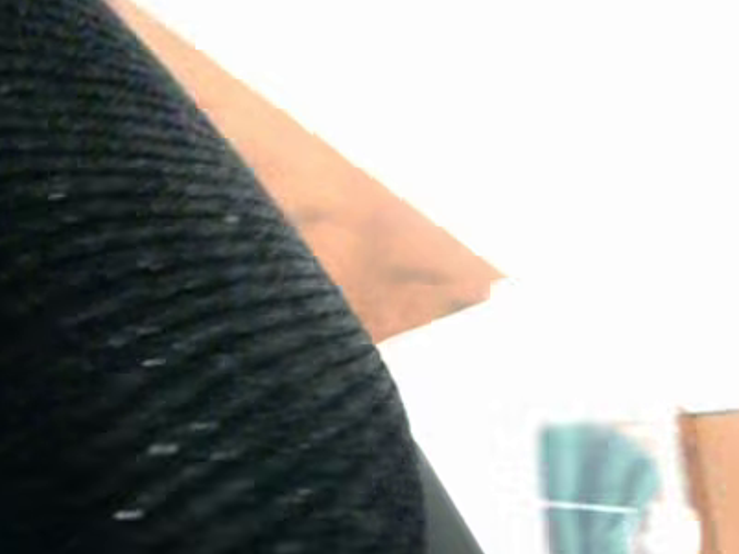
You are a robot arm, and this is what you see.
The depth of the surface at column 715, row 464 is one hundred eleven centimetres.
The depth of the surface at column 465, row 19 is forty-one centimetres.
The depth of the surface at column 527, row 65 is forty-five centimetres.
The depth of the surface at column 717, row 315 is eighty-two centimetres.
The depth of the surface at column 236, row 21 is forty-one centimetres.
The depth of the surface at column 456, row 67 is forty-five centimetres.
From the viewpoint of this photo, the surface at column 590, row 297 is seventy-seven centimetres away.
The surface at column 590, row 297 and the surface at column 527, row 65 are forty-one centimetres apart.
